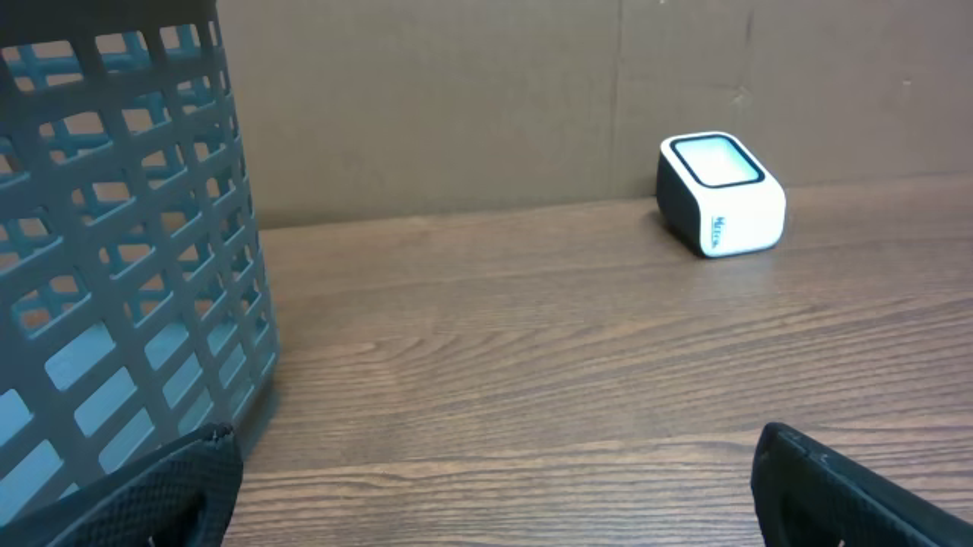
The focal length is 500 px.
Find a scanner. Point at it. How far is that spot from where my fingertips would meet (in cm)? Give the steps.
Where the fingertips would meet: at (483, 449), depth ≈ 9.5 cm
Scanner: at (722, 193), depth ≈ 46.5 cm
Forward = object depth − fingertip depth = 46.5 − 9.5 = 37.0 cm
Right of the fingertips ≈ 22.3 cm
Down from the fingertips ≈ -11.1 cm
Total distance = √(forward² + right² + down²) = √(37.0² + 22.3² + (-11.1)²) = 44.6 cm
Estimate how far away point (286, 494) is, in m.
0.288
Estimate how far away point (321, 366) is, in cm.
38.6
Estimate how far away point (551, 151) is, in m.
0.609
